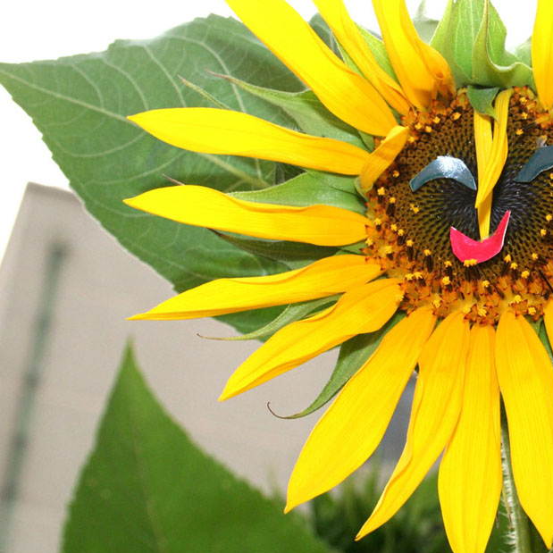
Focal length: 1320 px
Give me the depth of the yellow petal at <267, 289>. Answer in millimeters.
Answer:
394
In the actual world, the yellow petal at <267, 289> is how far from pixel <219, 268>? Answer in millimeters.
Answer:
80
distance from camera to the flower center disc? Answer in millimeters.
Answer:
444
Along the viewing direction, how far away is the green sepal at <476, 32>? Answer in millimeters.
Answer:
409
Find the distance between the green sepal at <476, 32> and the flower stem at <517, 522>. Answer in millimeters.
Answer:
151
